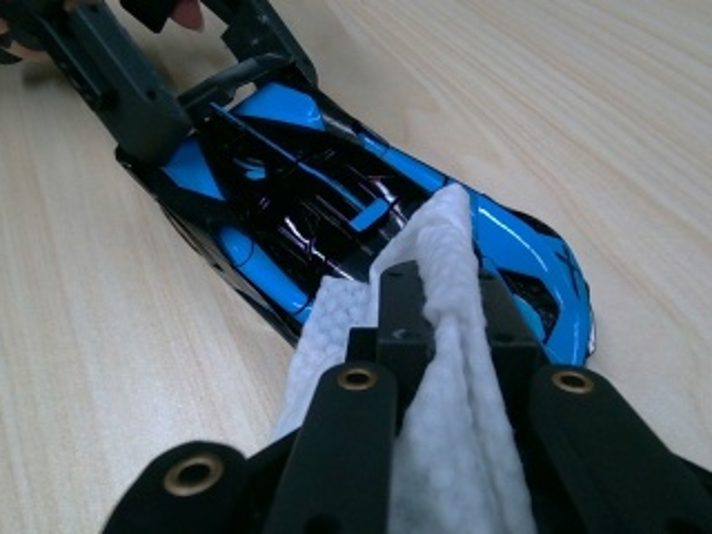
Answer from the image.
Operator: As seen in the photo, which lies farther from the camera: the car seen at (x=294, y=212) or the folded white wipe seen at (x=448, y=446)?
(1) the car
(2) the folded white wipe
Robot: (1)
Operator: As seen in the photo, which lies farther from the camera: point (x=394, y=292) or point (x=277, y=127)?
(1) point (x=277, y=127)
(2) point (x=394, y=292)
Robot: (1)
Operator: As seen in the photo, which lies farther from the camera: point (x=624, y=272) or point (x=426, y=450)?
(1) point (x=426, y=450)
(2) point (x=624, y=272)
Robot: (2)
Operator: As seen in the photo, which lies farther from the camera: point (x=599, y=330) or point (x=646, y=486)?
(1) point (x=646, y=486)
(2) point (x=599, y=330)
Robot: (2)
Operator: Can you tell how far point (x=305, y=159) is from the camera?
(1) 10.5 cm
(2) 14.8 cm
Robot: (2)
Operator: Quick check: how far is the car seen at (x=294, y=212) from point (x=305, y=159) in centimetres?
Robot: 2.1 cm
